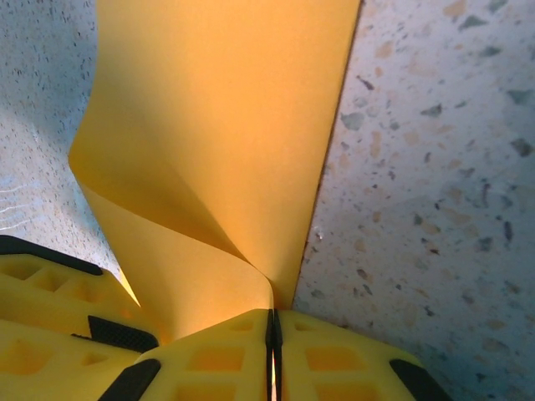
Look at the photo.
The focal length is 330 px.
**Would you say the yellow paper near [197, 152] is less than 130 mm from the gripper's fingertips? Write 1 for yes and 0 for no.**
1

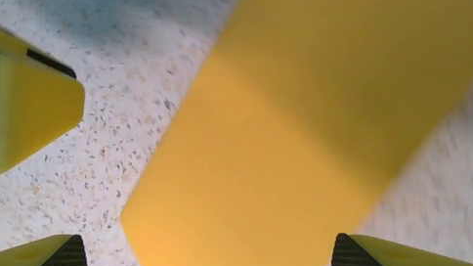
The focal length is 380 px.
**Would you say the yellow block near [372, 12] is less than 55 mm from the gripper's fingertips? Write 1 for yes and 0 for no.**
0

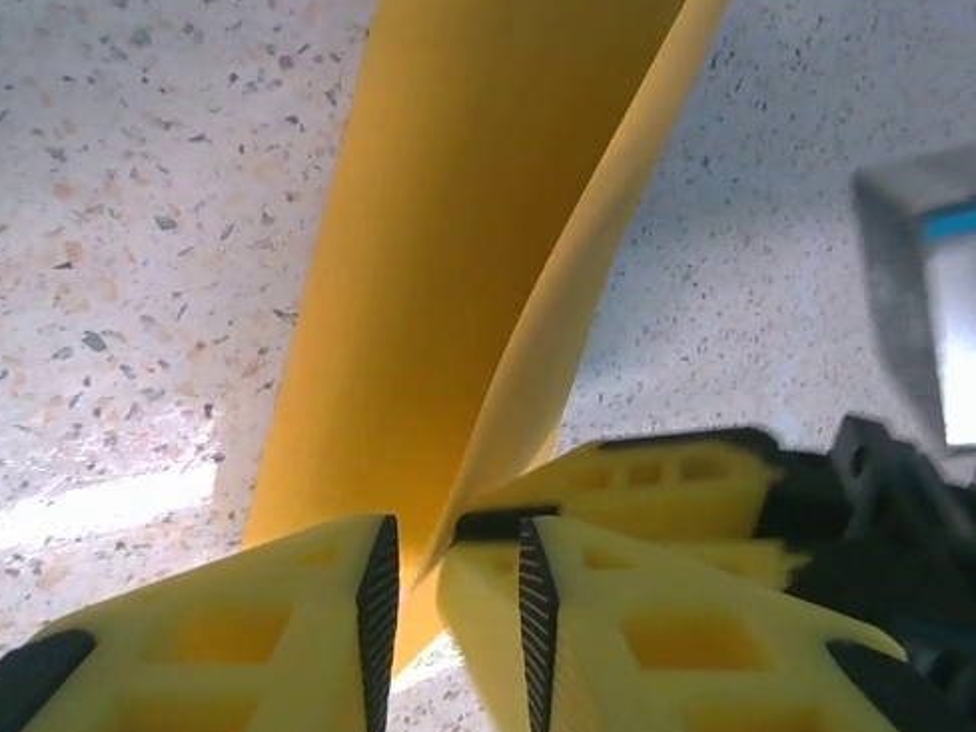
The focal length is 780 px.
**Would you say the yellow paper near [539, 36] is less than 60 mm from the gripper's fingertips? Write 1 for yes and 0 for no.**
0

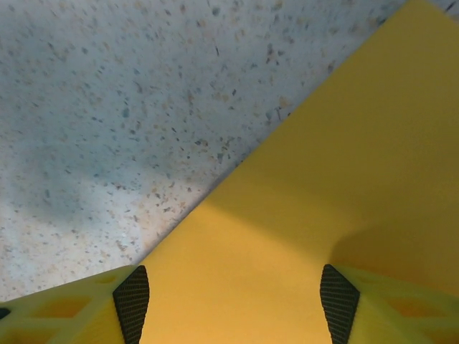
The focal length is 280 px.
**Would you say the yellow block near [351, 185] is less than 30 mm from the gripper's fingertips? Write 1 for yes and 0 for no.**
0

